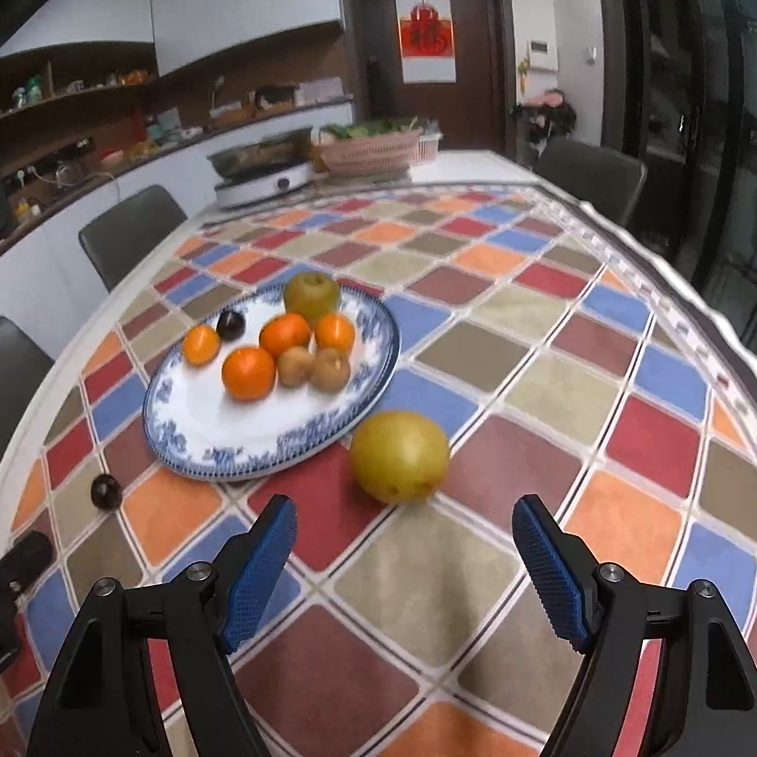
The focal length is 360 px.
Q: To move the blue-rimmed plate at (x=203, y=435) toward the middle of the image, do I slide it left or right?
A: Right.
Q: If a function returns true when its first argument is farther from the camera, does `check(the smaller mandarin at (x=336, y=332), the yellow fruit at (x=398, y=456))` return true?
A: Yes.
Q: Does `assert z(the smaller mandarin at (x=336, y=332)) <= z(the yellow fruit at (x=398, y=456))` pass, with z the distance along the camera's optical axis?
A: No.
